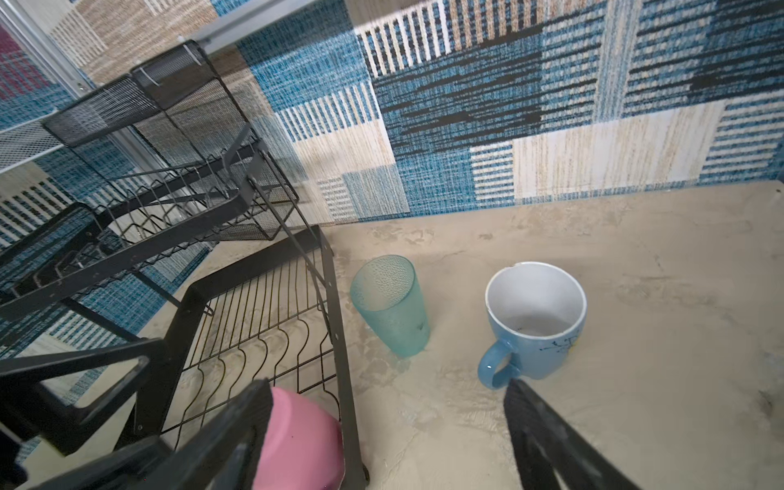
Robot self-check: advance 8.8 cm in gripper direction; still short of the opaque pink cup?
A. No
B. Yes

A

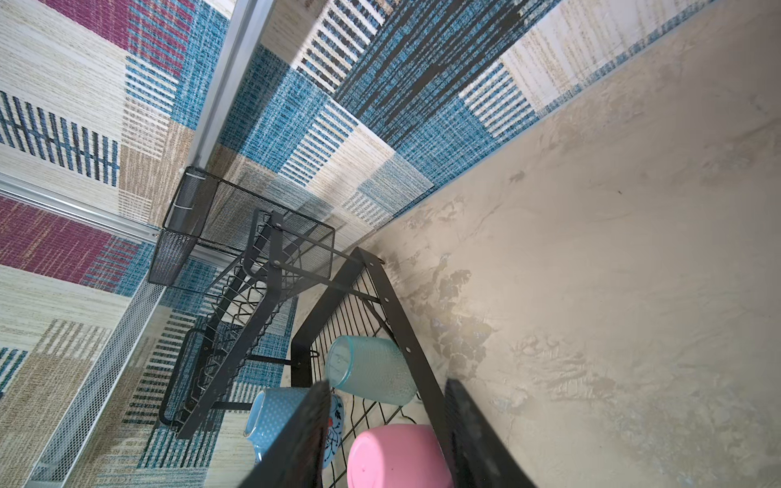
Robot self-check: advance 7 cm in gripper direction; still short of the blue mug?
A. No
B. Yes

B

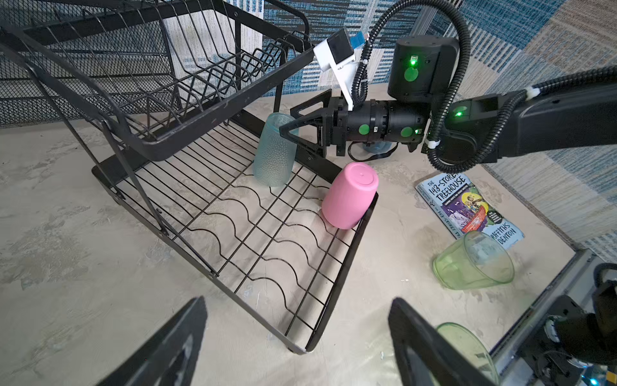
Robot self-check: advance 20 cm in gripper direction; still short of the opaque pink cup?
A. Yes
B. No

A

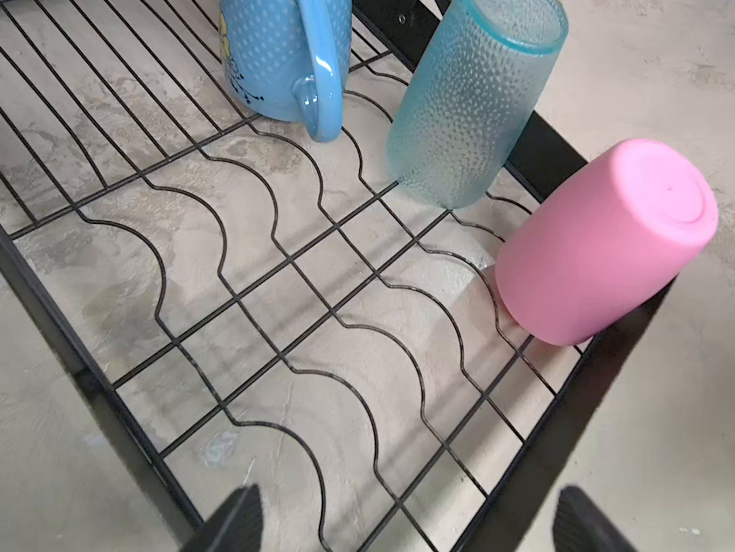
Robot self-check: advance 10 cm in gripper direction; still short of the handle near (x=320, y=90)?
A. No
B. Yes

B

